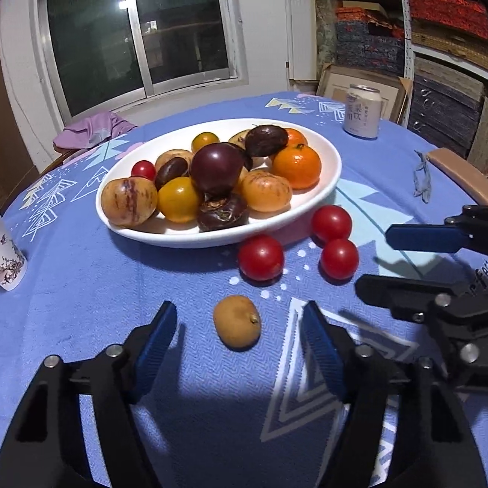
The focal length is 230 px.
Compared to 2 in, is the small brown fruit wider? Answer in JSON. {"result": false}
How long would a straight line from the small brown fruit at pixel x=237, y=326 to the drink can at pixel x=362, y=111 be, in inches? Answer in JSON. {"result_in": 14.4}
